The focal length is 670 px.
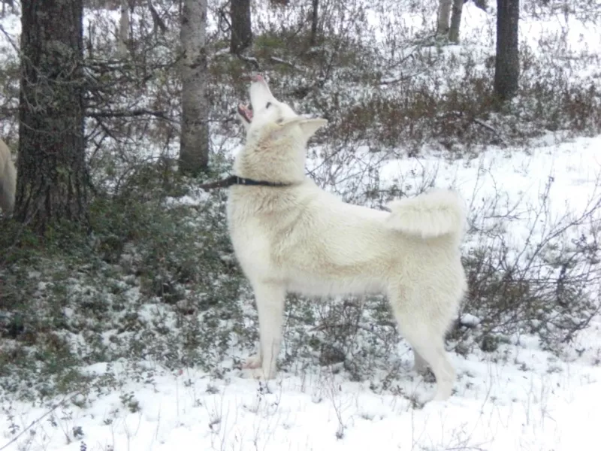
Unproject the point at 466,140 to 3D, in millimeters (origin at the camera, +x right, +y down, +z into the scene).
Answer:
(2742, -1399, 11078)

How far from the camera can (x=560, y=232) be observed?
7191 millimetres

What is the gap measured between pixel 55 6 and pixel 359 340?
13.1ft

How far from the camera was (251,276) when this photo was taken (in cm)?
476

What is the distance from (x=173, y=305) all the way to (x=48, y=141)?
74.4 inches

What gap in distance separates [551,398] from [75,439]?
122 inches

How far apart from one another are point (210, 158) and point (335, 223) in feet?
15.9

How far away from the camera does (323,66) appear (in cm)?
1438

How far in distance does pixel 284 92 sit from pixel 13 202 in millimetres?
7365

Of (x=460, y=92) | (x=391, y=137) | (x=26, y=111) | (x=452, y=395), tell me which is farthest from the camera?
(x=460, y=92)

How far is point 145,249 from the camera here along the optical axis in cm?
657

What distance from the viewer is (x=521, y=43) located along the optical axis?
676 inches

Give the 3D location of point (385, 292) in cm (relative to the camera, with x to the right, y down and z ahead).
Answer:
(58, 45, 457)

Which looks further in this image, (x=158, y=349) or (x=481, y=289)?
(x=481, y=289)

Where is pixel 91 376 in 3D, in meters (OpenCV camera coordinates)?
(-1.43, 1.04, 4.58)

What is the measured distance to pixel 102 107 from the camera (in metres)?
6.72

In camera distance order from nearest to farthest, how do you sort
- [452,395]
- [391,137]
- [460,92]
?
[452,395], [391,137], [460,92]

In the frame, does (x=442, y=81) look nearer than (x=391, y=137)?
No

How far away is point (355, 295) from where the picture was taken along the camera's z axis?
473 cm

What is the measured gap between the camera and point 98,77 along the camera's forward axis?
6348 millimetres

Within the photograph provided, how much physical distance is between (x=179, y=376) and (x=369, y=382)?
4.53 feet

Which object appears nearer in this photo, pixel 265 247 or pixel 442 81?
pixel 265 247

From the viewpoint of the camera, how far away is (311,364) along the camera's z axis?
5.21 meters
